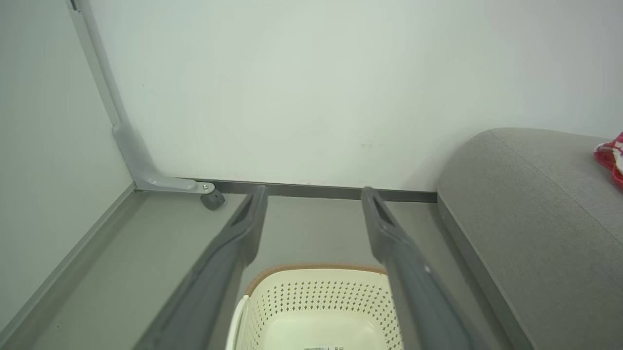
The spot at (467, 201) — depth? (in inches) That's 23.3 inches.
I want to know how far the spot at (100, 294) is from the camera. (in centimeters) The spot at (100, 294) sits about 48.6 centimeters away.
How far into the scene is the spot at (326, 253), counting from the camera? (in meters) 0.644 meters from the camera.
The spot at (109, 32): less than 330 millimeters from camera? no
